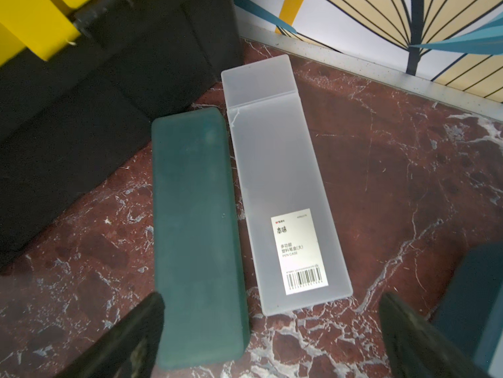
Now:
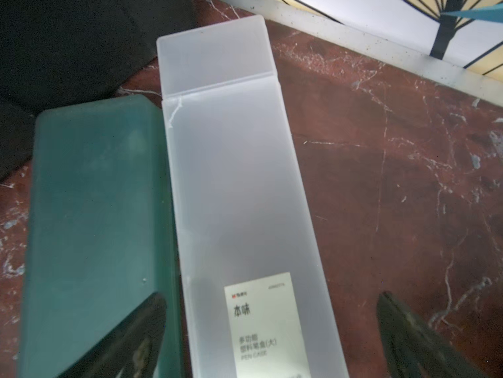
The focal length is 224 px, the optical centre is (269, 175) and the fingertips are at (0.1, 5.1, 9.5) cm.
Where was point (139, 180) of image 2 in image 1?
[216, 158]
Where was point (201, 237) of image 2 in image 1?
[255, 190]
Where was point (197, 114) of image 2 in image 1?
[249, 118]
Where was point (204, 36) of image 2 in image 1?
[251, 69]
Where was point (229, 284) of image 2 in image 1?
[273, 216]
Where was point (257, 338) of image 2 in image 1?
[291, 245]
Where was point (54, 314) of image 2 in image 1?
[172, 234]
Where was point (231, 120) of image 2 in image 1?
[270, 121]
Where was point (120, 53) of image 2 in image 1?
[198, 81]
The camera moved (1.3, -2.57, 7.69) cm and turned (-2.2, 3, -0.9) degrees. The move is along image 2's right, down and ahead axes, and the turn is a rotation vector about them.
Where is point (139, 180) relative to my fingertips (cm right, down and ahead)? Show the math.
Same point in image 1: (216, 158)
Lens distortion: small
Corrected for the turn = (216, 158) rotated by (2.2, -3, 0.9) degrees = (204, 148)
Shift in x = 204 − 139 = 65 px
Pixels from centre = 204 − 269 = -65 px
Depth = (focal length × move right − pixels from centre × move ahead) / shift = (224 × 1.3 − (-65) × 7.69) / 65 = (291.2 − (-499.85)) / 65 = 791.05 / 65 = 12.2 cm
Right of the camera = (x − centre x) × depth / focal length = (139 − 269) × 12.2 / 224 = -7.1 cm
Down from the camera = (y − centre y) × depth / focal length = (180 − 175) × 12.2 / 224 = 0.3 cm
Offset = (right, down, depth) − fingertips = (-7.1, 0.3, 12.2) − (0.1, 5.1, 9.5) = (-7.2, -4.8, 2.7) cm
Would closing now pinch that exact spot? no
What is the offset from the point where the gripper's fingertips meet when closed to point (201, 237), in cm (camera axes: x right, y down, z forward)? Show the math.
Same point in image 1: (255, 190)
Lens distortion: small
Corrected for the turn = (255, 190) rotated by (2.2, -3, 0.9) degrees = (243, 181)
Shift in y = 181 − 237 = -56 px
Pixels from centre = 181 − 175 = 6 px
Depth = (focal length × move down − pixels from centre × move ahead) / shift = (224 × (-2.57) − 6 × 7.69) / (-56) = (-575.68 − 46.14) / (-56) = -621.82 / (-56) = 11.1 cm
Right of the camera ≈ -3.3 cm
Down from the camera ≈ 2.8 cm
Offset = (right, down, depth) − fingertips = (-3.3, 2.8, 11.1) − (0.1, 5.1, 9.5) = (-3.4, -2.3, 1.6) cm
Would closing now pinch that exact spot? no
